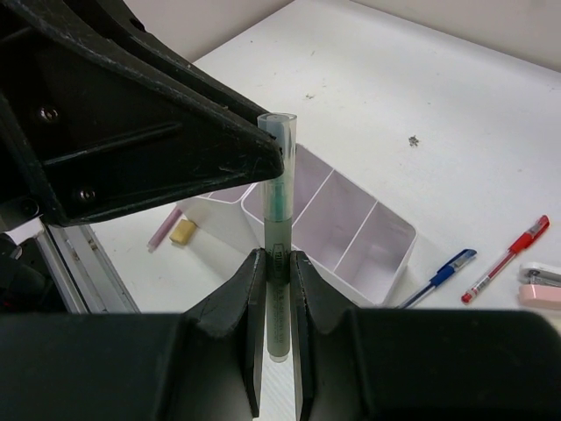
1. Which one is closer up, the spot at (x=522, y=42) or the spot at (x=478, y=231)?
The spot at (x=478, y=231) sits closer.
2. How far away does the table at pixel (x=456, y=105) sit from the point where this was shot? Report lengths in centimeters.
I'd estimate 53.0 cm.
3. What's the length of the vector from the table at pixel (x=456, y=105) to the spot at (x=75, y=381)? Report lengths in centimeters.
About 60.7 cm.
